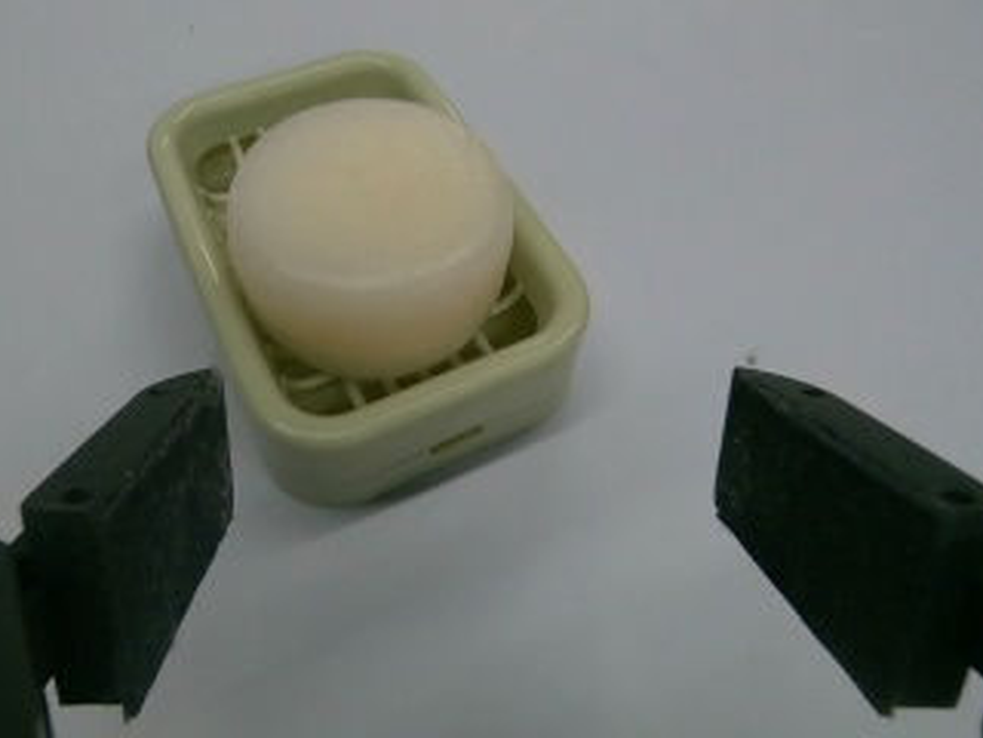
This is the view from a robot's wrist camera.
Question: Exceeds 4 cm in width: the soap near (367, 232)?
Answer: yes

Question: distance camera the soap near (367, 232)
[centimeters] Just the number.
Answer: 14.3

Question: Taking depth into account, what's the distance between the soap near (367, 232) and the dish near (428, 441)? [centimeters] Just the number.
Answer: 4.9

